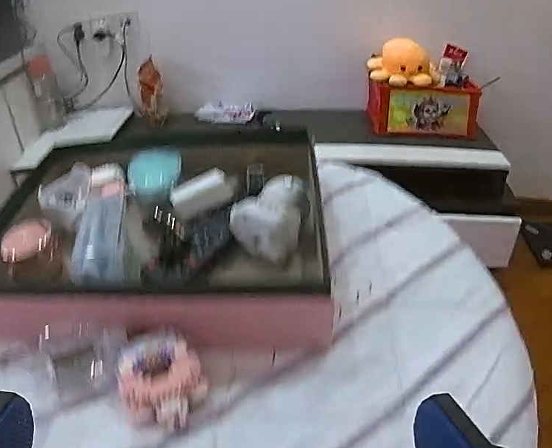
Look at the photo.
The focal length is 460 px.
### Are the camera and the point at column 244, row 331 separated by more than 0.5 meters? (yes/no)
No.

### Are the camera and the point at column 329, row 55 separated by more than 1 meter? (yes/no)
Yes.

### Are the camera and the point at column 323, row 142 separated by more than 1.8 meters? (yes/no)
No.

### Are the camera and the point at column 305, row 29 separated by more than 0.9 meters? (yes/no)
Yes.

### Are the camera and the point at column 401, row 49 separated by more than 3 meters? (yes/no)
No.

